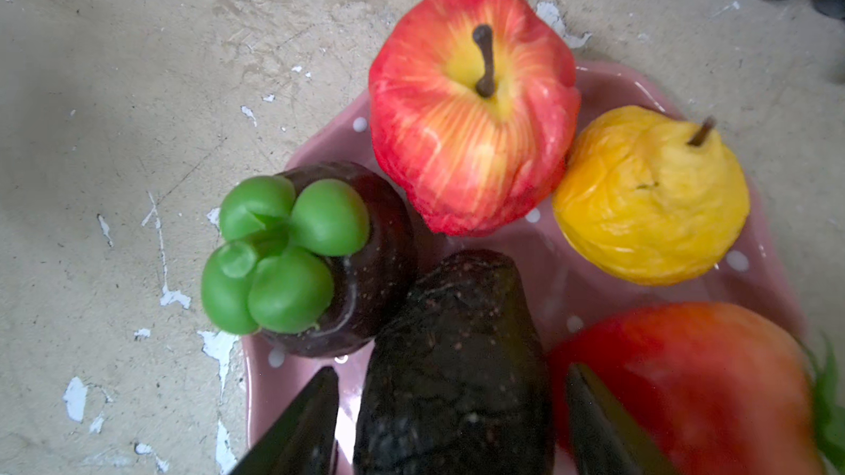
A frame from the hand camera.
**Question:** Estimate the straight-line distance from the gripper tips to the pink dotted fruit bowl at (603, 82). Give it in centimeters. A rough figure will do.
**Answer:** 12 cm away.

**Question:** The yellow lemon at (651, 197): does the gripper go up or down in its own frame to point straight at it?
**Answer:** In gripper coordinates, pointing straight at the yellow lemon at (651, 197) requires the gripper to move up.

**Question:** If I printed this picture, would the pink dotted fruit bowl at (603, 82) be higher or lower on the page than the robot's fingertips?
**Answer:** The pink dotted fruit bowl at (603, 82) is higher in the picture.

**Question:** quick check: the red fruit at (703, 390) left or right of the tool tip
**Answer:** Confirmed: right.

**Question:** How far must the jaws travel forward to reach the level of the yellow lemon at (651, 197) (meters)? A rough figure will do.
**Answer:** 0.02 m ahead.

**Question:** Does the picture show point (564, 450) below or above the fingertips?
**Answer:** In the picture, point (564, 450) is below the fingertips.

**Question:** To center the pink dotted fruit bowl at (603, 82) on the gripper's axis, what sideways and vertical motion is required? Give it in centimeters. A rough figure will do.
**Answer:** It's 6 cm right and 6 cm up in the gripper's frame.

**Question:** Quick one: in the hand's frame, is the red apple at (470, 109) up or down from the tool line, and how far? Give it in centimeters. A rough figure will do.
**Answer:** The up/down offset of the red apple at (470, 109) from the tool axis, in the tool frame, is 6 cm up.

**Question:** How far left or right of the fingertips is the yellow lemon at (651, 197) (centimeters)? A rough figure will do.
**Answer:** That's 5 cm right.

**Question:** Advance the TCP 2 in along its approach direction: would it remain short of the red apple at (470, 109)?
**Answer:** No

